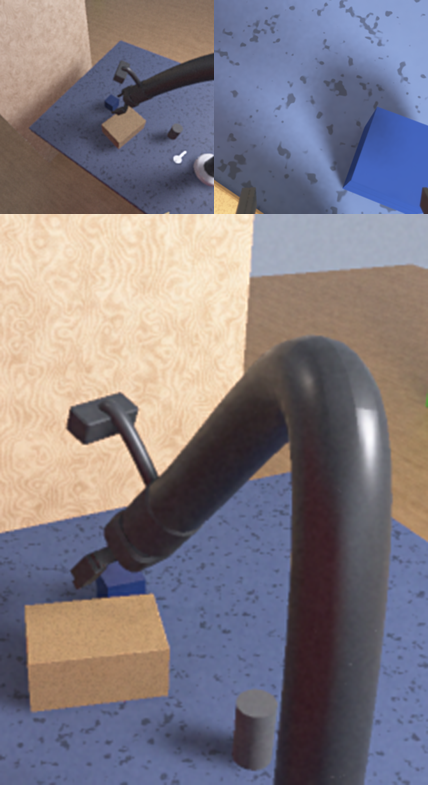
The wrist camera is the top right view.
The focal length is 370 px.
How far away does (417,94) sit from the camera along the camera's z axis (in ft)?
0.770

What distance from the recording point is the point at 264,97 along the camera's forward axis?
0.751ft

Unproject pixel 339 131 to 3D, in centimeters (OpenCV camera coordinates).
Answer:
(1.1, 1.5, 22.4)

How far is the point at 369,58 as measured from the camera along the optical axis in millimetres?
241

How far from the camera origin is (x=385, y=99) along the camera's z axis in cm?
23.2

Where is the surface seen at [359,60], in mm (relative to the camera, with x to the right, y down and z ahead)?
(25, -30, 240)

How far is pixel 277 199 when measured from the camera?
21.0cm

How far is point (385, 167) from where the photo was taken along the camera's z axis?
0.587ft

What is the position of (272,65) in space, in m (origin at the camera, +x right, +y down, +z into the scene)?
(-0.031, -0.027, 0.236)

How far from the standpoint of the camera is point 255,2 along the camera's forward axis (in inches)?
9.83

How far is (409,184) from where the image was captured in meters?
0.177

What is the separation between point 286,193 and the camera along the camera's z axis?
0.211 m
